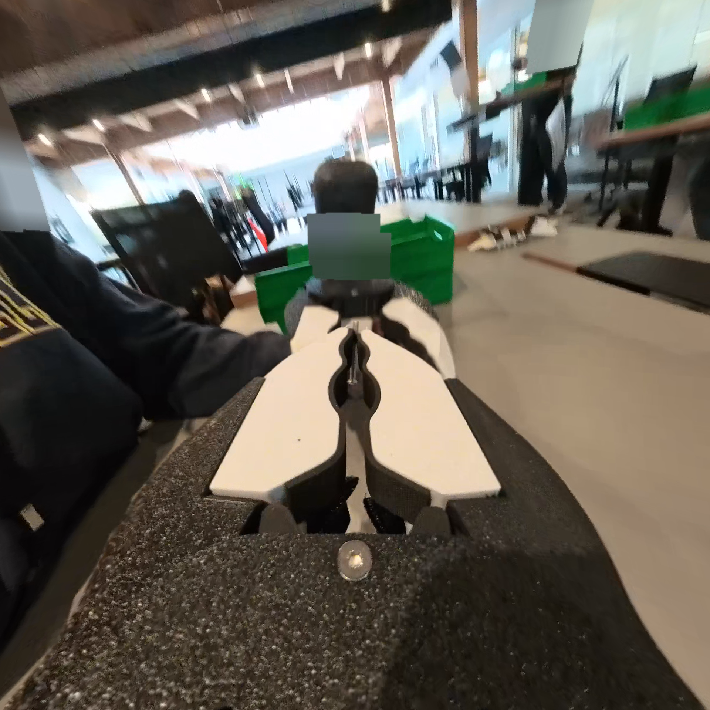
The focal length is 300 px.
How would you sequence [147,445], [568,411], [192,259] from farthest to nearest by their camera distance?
[192,259] > [147,445] > [568,411]

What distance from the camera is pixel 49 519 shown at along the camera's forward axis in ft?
0.69

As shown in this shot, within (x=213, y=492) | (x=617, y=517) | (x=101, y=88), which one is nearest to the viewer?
(x=213, y=492)

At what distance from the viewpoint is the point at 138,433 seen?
307 mm

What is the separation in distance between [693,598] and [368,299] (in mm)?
224

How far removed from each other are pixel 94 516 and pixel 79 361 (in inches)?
5.02

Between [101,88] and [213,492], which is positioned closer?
[213,492]

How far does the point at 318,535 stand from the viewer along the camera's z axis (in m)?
0.05

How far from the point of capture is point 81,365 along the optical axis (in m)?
0.25

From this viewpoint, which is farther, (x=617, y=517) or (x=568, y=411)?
(x=568, y=411)

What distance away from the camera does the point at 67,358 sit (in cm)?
23.7

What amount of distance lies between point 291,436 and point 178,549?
0.03 meters

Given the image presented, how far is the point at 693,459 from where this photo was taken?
174 millimetres

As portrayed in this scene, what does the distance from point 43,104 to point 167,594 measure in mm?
6155

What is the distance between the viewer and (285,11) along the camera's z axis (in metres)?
3.44

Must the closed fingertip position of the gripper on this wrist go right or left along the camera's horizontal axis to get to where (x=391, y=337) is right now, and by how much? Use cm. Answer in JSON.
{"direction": "right", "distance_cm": 2.6}

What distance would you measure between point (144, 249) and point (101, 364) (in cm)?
113.3

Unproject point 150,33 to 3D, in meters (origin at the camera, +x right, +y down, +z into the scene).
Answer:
(-2.298, -3.605, 3.344)

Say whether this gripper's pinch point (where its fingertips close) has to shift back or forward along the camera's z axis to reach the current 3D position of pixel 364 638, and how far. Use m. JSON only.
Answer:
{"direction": "back", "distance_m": 0.102}

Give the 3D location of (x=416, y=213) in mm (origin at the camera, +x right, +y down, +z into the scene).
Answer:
(241, -554, 1164)

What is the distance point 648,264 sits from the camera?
1.303ft

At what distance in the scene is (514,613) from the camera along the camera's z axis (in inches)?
1.68

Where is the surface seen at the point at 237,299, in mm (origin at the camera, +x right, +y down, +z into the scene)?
(-268, -126, 680)

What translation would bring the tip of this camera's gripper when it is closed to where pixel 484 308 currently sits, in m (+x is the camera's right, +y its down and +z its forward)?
(0.174, -0.052, 0.256)

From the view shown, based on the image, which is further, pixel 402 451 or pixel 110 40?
pixel 110 40

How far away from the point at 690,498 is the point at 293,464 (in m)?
0.22

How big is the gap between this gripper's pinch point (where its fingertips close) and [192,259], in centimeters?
139.8
